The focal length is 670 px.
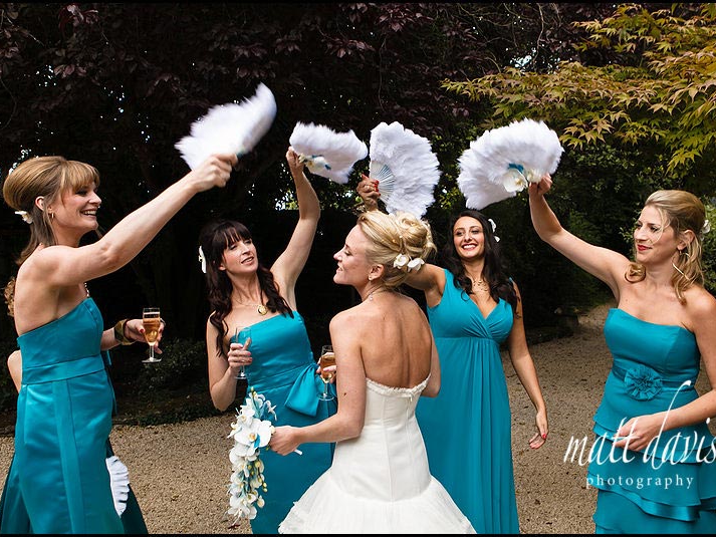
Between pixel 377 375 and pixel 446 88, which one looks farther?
pixel 446 88

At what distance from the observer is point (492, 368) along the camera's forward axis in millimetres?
3767

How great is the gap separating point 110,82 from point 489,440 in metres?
5.13

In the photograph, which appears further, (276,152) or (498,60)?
(498,60)

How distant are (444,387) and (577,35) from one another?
6907mm

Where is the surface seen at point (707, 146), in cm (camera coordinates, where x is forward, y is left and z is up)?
(507, -266, 93)

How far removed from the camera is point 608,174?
13.5 m

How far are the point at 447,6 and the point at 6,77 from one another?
517 centimetres

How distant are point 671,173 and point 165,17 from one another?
16.3 feet

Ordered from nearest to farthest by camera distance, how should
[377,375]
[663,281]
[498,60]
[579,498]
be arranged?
[377,375] → [663,281] → [579,498] → [498,60]

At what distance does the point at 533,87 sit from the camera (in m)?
5.84

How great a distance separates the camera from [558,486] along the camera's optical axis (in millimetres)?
5629

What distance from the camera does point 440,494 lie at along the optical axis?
8.58 feet

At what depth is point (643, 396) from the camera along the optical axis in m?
2.90

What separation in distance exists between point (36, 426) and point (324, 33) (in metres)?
5.15

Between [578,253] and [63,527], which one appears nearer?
[63,527]

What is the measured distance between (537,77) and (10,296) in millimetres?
4447

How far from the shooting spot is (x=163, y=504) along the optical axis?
551 cm

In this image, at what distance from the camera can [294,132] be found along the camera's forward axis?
10.9 ft

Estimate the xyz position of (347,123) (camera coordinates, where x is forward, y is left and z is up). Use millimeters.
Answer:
(7447, 111, 1606)

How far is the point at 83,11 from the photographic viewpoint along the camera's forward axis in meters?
6.07

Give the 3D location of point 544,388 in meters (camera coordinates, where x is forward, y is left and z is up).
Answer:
(9.29, -2.60, -1.67)

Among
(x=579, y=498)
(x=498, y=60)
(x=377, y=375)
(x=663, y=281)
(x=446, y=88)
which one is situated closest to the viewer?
(x=377, y=375)
